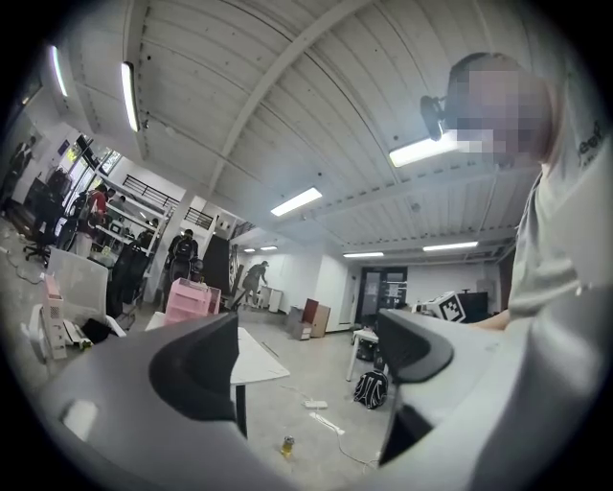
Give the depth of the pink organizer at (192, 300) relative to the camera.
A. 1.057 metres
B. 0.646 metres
B.
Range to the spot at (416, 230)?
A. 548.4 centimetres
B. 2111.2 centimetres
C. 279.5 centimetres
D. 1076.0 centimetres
C.
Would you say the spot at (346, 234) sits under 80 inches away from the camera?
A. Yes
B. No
B.
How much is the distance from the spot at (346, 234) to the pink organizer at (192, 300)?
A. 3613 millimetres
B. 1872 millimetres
A.
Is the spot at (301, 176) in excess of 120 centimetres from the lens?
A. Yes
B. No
A.
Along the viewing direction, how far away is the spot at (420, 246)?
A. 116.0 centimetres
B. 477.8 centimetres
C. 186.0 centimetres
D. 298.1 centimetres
D.
